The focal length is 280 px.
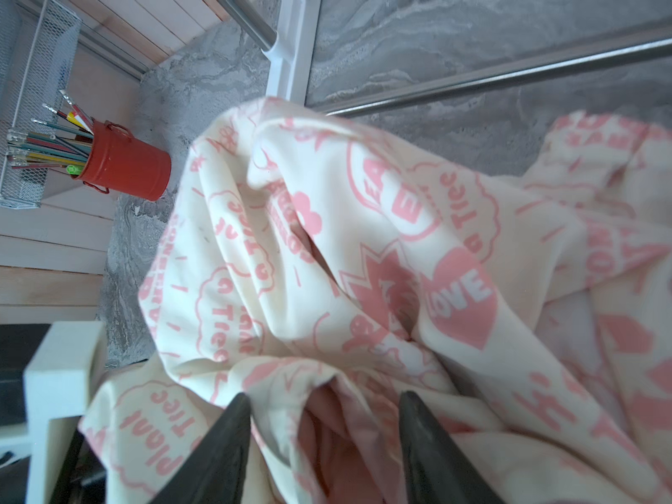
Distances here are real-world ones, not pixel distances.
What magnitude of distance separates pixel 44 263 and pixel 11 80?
0.978ft

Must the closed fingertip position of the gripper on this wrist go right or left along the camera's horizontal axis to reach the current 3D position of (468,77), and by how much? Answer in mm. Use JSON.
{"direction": "right", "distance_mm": 111}

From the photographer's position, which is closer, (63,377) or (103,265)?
(63,377)

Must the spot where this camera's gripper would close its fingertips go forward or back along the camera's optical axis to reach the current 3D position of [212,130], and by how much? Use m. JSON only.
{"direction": "forward", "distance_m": 0.030}

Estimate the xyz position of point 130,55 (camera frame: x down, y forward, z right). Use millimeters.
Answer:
(-396, 589, -443)

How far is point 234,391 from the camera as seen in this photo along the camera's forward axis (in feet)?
0.330

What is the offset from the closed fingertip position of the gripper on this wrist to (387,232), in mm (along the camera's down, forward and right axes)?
(-56, 11, 22)

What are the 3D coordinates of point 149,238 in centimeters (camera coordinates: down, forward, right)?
(-2.3, 49.9, -33.8)

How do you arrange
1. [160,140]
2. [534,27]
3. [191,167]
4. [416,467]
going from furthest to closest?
[160,140]
[534,27]
[191,167]
[416,467]

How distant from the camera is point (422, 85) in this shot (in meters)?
0.254

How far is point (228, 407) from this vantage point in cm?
8.5

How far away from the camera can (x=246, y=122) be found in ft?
0.398

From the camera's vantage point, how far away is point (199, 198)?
129 mm

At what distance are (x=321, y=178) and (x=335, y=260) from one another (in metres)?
0.030

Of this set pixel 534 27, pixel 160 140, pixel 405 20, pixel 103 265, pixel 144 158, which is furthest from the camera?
pixel 103 265

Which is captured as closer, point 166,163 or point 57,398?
point 57,398

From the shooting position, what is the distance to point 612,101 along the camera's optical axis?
18.9 cm

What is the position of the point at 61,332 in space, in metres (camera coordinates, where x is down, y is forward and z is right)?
(0.036, 0.130, -0.131)

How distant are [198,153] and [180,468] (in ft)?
0.359

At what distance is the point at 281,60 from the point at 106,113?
52.9cm

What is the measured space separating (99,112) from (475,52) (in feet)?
2.371

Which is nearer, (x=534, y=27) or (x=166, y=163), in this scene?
(x=534, y=27)

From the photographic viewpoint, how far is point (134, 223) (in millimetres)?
538

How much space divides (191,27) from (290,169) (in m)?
0.603

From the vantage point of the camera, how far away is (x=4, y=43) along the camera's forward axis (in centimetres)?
43.3

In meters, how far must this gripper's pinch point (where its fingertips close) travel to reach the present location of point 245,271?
0.061

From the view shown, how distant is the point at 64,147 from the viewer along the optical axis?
1.333ft
